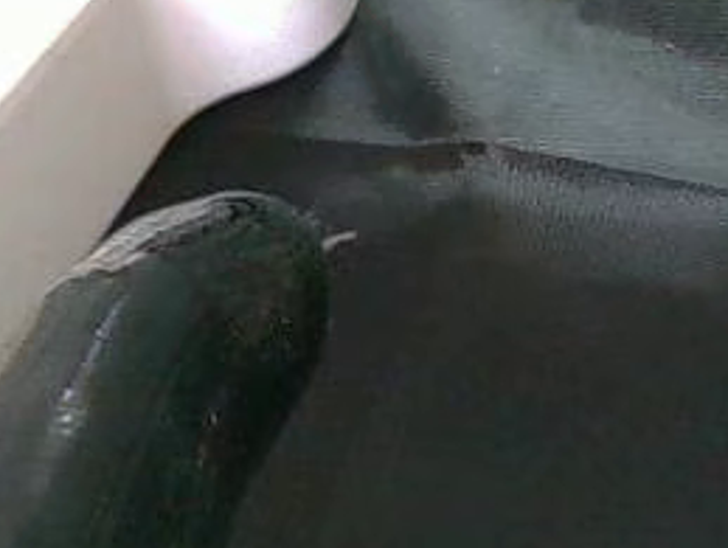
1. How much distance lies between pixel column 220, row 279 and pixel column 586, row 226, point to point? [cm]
9.8 centimetres
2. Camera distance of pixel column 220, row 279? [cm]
8.1 centimetres
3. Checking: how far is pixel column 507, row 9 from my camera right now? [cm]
20.7 centimetres
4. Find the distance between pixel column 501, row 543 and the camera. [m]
0.139 metres
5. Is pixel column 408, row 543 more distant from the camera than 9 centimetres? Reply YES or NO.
YES
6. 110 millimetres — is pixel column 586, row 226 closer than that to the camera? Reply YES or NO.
NO
